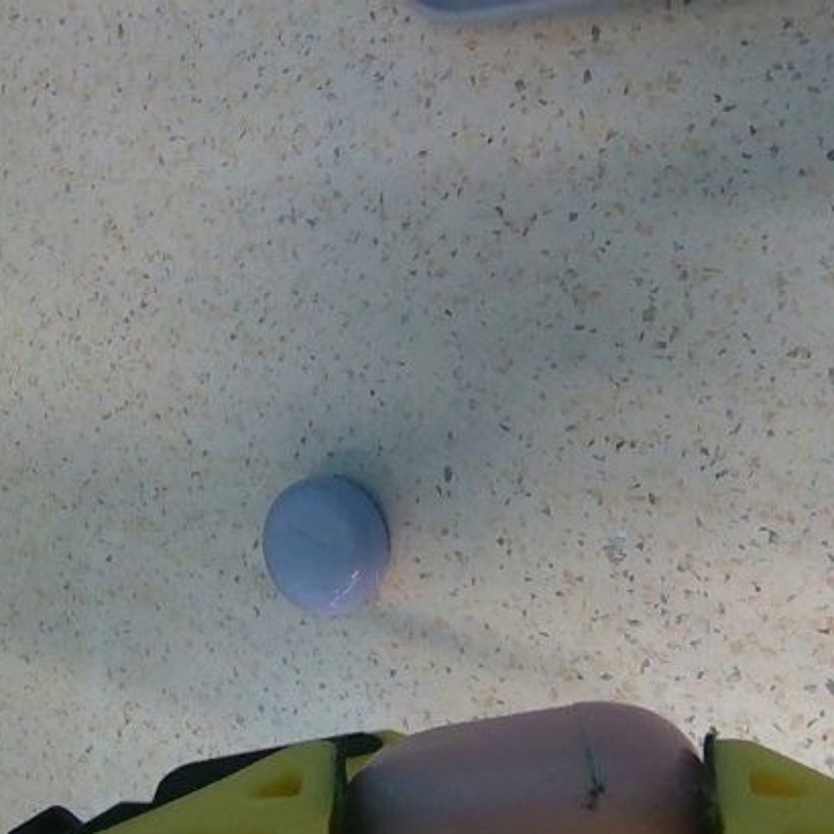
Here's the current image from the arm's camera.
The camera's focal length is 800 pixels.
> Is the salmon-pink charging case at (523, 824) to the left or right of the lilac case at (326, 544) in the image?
right
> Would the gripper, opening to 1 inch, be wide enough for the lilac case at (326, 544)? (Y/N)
N
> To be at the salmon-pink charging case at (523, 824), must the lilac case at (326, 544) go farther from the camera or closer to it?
closer
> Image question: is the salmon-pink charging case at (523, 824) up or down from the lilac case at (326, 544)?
down
